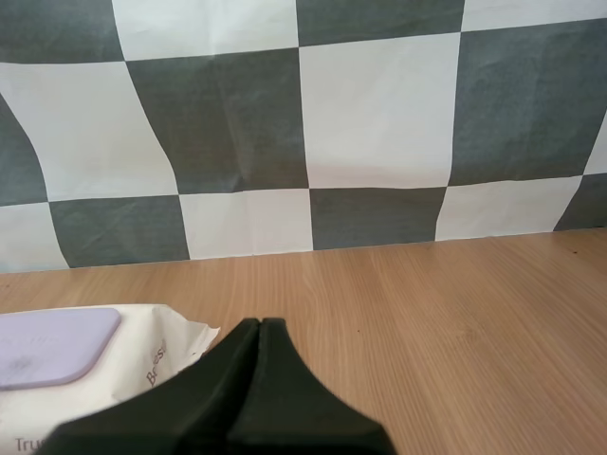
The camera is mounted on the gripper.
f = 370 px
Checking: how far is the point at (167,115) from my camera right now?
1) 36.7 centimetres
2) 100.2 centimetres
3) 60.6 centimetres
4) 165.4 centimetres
1
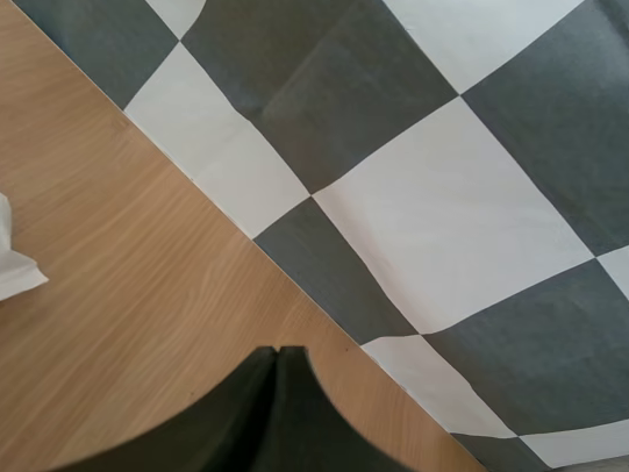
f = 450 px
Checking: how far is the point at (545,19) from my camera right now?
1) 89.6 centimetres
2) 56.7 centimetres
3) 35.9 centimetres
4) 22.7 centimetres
4
